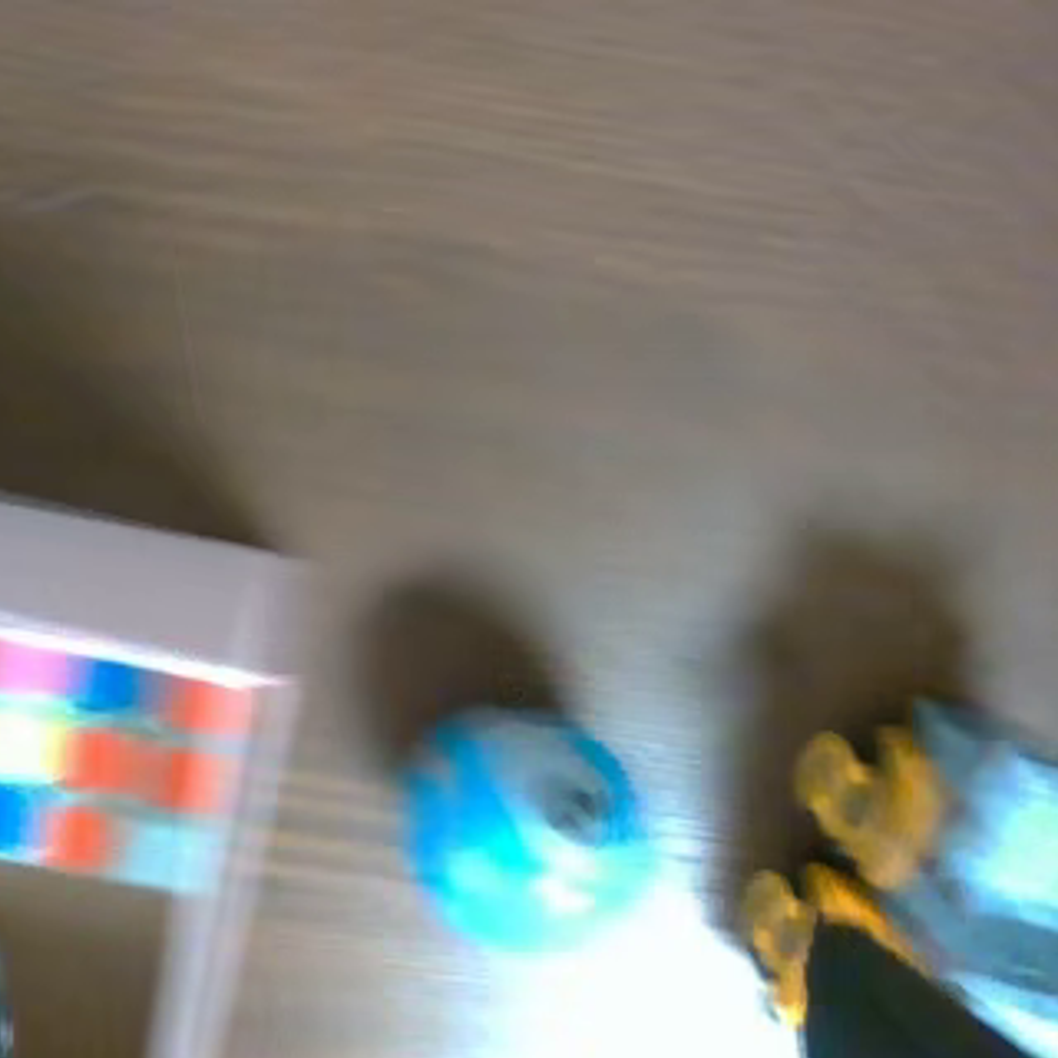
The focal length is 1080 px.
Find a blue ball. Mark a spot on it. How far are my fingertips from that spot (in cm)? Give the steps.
Where the fingertips would meet: pixel (371, 985), depth ≈ 9.5 cm
Blue ball: pixel (527, 838), depth ≈ 24.5 cm
Forward = object depth - fingertip depth = 24.5 - 9.5 = 15.0 cm
Right of the fingertips ≈ 3.5 cm
Down from the fingertips ≈ 2.1 cm
Distance = sqrt(forward^2 + right^2 + down^2) = sqrt(15.0^2 + 3.5^2 + 2.1^2) = 15.5 cm
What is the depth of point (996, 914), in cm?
24.1
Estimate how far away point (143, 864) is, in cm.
24.2
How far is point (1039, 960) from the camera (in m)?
0.241
